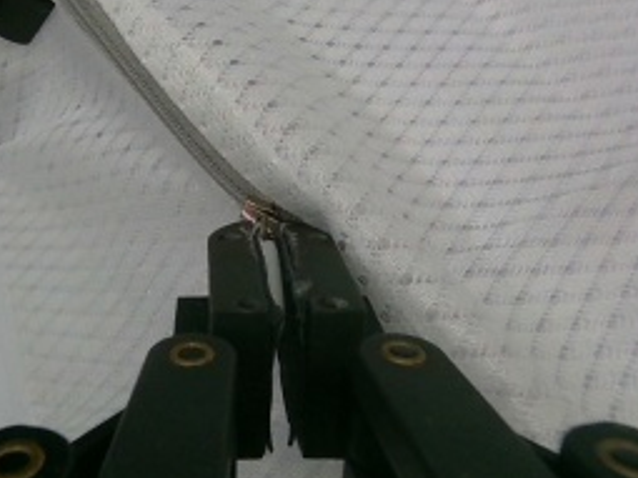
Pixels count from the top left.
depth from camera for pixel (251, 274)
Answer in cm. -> 8.5 centimeters
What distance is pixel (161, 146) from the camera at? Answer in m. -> 0.148 meters
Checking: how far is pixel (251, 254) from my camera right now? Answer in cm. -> 9.2 centimeters
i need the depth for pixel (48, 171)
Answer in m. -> 0.163 meters
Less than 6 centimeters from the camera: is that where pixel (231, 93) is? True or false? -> false
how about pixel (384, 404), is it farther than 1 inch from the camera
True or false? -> true
